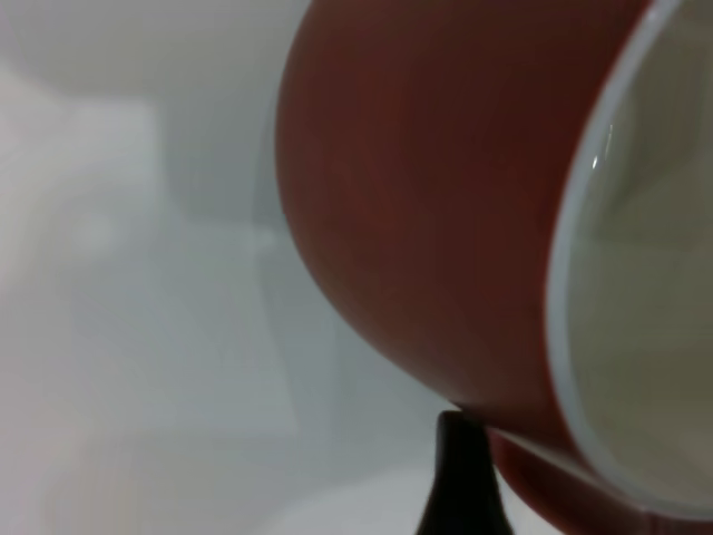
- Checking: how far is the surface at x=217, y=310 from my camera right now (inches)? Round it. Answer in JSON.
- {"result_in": 6}
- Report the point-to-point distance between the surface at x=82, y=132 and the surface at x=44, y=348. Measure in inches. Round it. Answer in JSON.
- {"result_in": 2}
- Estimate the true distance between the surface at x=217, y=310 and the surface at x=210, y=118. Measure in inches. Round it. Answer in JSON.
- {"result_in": 2}
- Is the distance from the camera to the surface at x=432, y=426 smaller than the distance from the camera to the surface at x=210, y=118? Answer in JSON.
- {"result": false}
